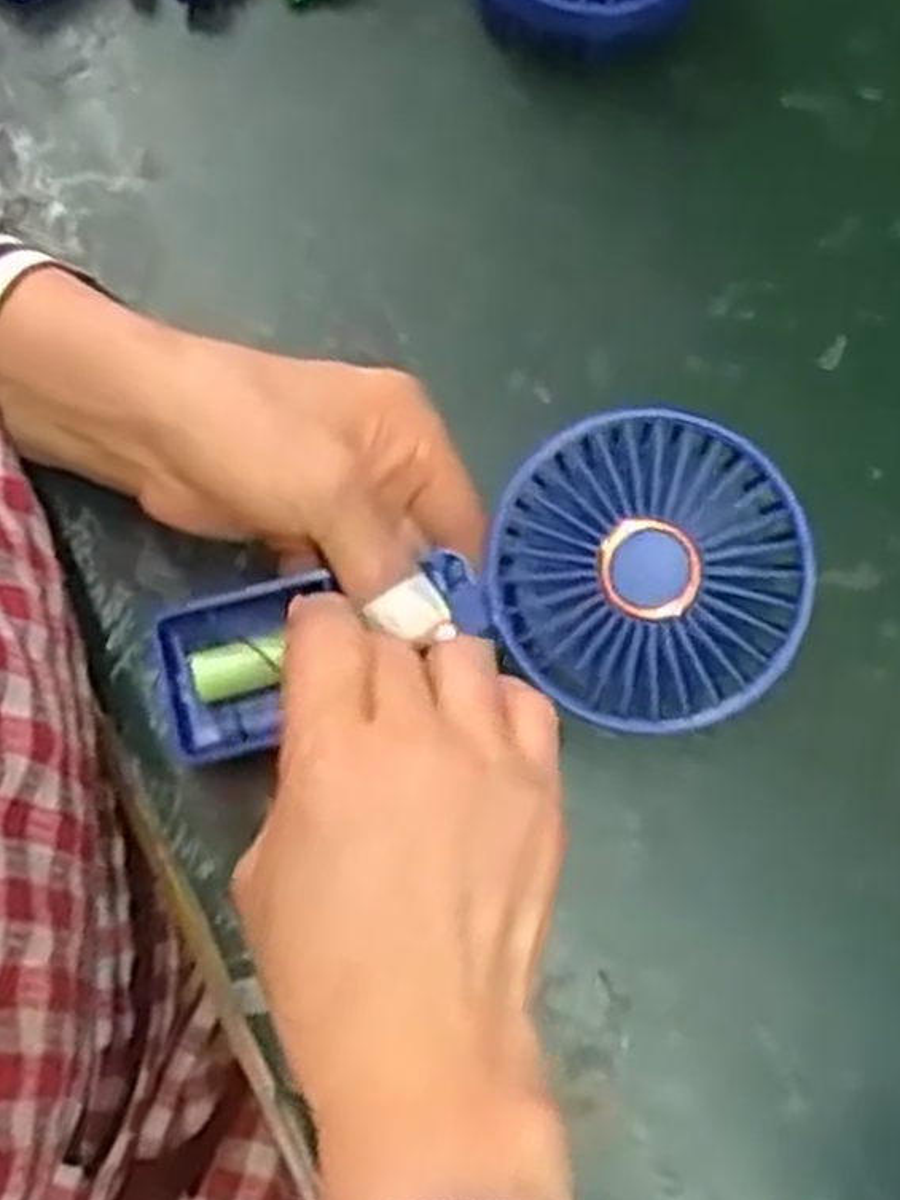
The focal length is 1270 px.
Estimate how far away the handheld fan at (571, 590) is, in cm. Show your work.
Edges: (157, 619), (814, 577)
Real span ≈ 18.7 cm
Span in pixels = √((814 − 157)² + (619 − 577)²) = 658 px
Distance from the camera = focal length × real span / span in pixels = 1270 × 18.7 / 658 = 36.1 cm
